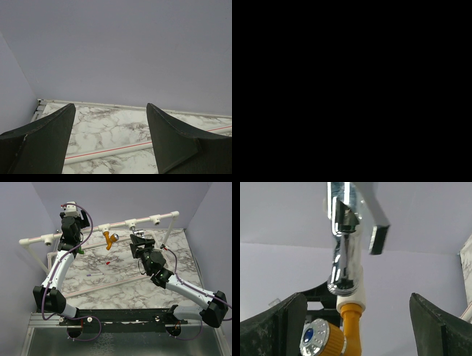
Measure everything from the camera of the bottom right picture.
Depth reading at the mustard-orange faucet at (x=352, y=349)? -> about 22 centimeters
